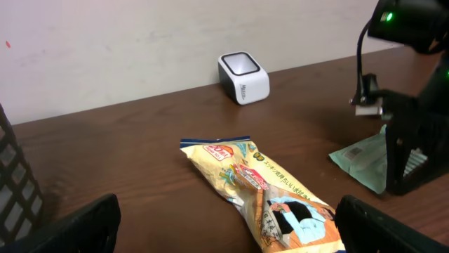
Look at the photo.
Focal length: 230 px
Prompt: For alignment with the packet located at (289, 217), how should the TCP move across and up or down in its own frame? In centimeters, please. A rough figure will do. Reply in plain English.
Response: The in-plane displacement from the gripper axis to the packet located at (289, 217) amounts to 6 centimeters right and 9 centimeters down.

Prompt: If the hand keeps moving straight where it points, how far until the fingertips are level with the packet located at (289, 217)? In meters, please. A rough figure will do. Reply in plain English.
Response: Ignoring sideways offset, the packet located at (289, 217) is ahead of the fingertips along the gripper's axis by 0.08 meters.

